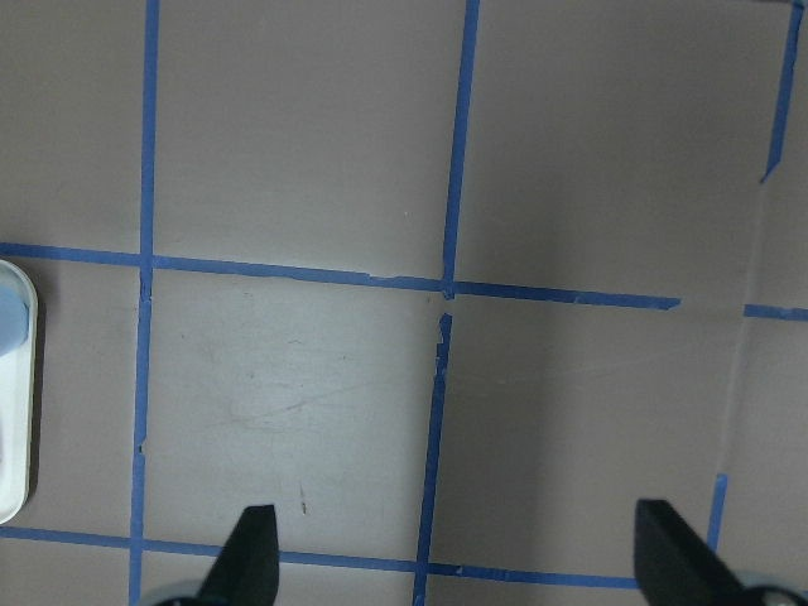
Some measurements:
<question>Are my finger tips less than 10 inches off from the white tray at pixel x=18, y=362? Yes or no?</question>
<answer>no</answer>
